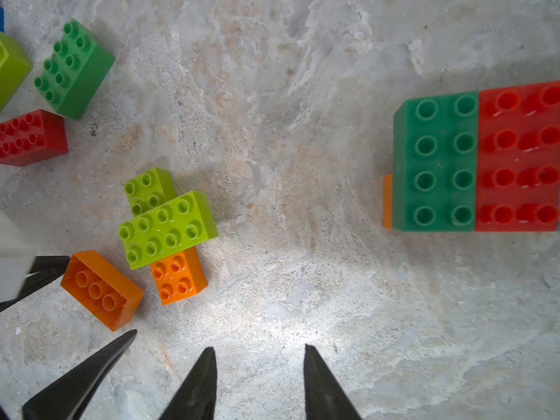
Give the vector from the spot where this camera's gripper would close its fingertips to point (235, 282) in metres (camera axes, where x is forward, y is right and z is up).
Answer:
(0.093, -0.028, 0.000)

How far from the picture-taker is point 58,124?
0.21 meters

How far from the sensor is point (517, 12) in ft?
0.53

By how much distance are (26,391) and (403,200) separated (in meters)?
0.39

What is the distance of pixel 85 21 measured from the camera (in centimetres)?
20.8

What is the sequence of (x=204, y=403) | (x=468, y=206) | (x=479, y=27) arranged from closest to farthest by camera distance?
(x=204, y=403), (x=468, y=206), (x=479, y=27)

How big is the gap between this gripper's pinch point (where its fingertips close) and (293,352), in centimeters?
10.0

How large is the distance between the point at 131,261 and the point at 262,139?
12.5 centimetres

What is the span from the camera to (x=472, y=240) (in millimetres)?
162

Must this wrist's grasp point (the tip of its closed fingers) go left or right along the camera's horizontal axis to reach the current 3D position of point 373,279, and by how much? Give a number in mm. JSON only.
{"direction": "right", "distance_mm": 73}

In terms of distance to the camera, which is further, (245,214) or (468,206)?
(245,214)

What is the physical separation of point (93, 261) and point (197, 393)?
180mm

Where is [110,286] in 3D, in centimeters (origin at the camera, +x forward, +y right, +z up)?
(17.4, -13.6, -5.7)

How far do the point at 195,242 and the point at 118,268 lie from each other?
0.11 metres

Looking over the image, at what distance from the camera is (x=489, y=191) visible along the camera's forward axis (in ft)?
0.41

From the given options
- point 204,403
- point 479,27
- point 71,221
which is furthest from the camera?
point 71,221

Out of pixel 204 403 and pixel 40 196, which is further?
pixel 40 196

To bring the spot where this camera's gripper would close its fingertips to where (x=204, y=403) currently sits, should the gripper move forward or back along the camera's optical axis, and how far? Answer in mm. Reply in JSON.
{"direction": "back", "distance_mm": 25}

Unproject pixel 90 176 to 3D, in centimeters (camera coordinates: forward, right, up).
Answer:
(20.7, -17.9, 2.9)

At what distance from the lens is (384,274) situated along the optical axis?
0.17 meters

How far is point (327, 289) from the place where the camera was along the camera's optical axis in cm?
17.5

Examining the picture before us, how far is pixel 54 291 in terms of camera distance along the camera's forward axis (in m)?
0.21

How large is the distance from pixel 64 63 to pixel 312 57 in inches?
7.86

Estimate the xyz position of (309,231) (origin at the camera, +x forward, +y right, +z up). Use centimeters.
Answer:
(17.6, 2.1, -1.5)

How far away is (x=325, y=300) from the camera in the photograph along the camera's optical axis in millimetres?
175

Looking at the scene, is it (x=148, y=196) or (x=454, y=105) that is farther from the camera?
(x=148, y=196)

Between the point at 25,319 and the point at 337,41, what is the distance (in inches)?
14.92
